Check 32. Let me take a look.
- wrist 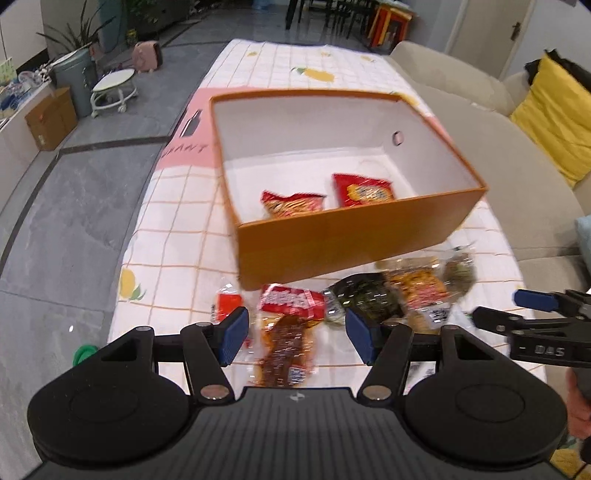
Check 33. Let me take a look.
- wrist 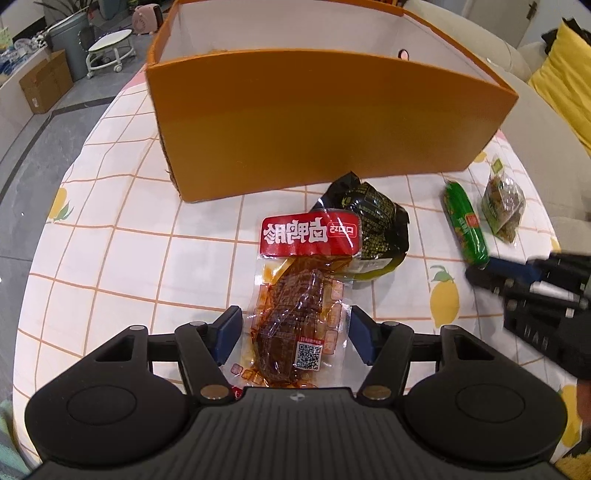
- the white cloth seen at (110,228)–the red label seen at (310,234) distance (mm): 150
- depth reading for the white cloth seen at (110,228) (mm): 174
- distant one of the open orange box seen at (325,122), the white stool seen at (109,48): white stool
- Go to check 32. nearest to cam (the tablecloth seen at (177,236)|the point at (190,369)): point at (190,369)
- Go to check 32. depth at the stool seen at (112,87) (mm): 974
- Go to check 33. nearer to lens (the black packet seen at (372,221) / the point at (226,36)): black packet seen at (372,221)
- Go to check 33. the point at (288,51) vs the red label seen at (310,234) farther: red label seen at (310,234)
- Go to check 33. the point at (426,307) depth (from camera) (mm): 181
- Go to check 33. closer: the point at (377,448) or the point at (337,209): point at (377,448)
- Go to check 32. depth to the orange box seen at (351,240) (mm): 254
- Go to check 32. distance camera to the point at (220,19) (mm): 2536
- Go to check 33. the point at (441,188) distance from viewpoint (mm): 240
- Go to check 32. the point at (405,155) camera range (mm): 401
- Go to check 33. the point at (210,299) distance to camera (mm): 166
